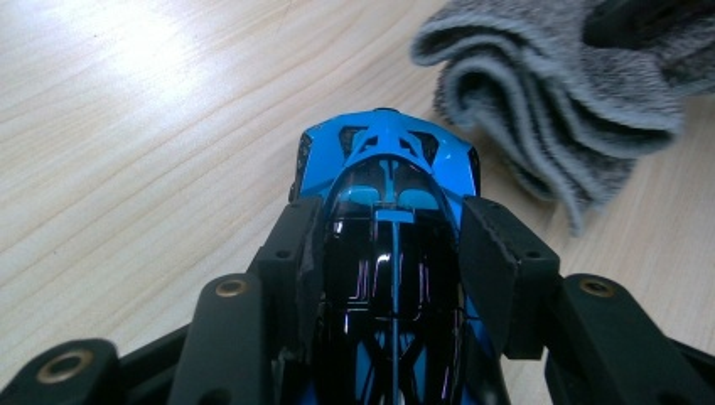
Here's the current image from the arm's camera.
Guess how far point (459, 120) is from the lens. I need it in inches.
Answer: 5.7 inches
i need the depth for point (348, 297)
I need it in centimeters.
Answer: 8.5 centimeters
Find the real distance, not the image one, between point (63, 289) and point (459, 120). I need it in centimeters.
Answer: 15.3 centimeters
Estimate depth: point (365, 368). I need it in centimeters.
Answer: 7.8 centimeters
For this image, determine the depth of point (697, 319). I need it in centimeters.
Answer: 14.0 centimeters
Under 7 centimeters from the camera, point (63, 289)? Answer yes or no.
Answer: no
